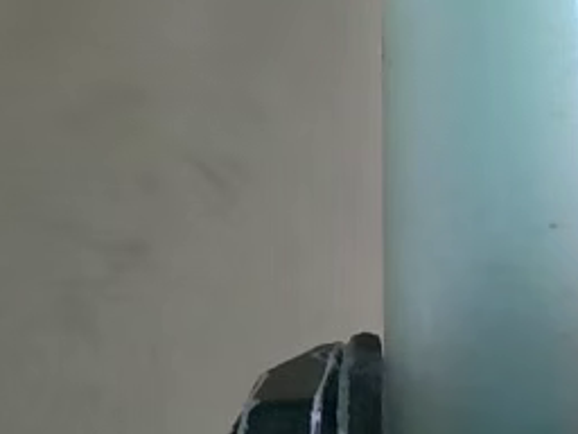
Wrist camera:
In this image, the depth of the highlighter seen at x=500, y=294 is roughly 0.085 metres.
The Euclidean distance from the highlighter seen at x=500, y=294 to the spot at pixel x=364, y=410 measures 0.018 metres.
The depth of the spot at pixel x=303, y=383 is 0.083 metres.
As the crow flies, the spot at pixel x=561, y=100 to the spot at pixel x=303, y=383 is 0.042 metres.
The spot at pixel x=364, y=410 is at a depth of 0.080 metres.
From the lens, the spot at pixel x=432, y=16 is about 0.103 metres away.
The range from the camera to the spot at pixel x=561, y=100 is 0.095 metres.
